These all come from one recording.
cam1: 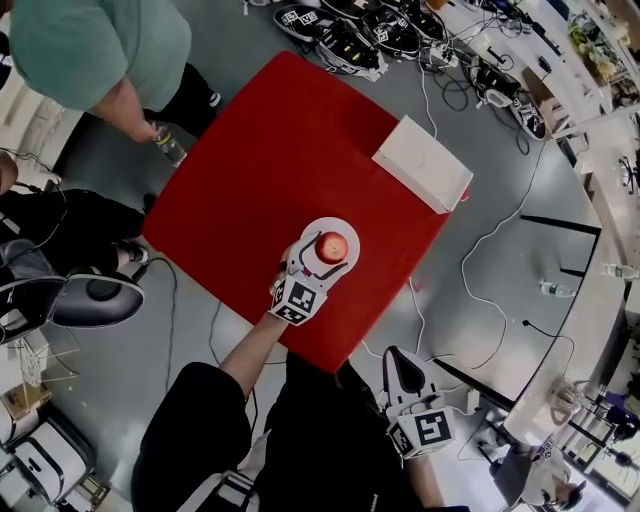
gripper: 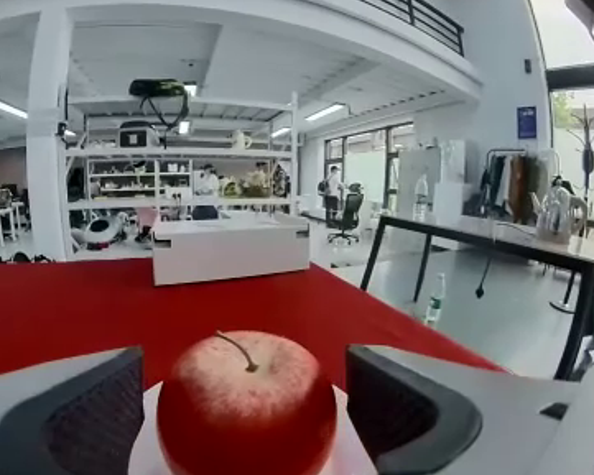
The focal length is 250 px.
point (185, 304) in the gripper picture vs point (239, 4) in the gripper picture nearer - Point (185, 304) in the gripper picture.
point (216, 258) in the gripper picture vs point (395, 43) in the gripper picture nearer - Point (216, 258) in the gripper picture.
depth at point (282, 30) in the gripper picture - 1.96 m.
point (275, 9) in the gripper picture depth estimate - 1.75 m.
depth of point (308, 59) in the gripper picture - 3.01 m.
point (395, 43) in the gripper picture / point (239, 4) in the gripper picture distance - 1.84 m.
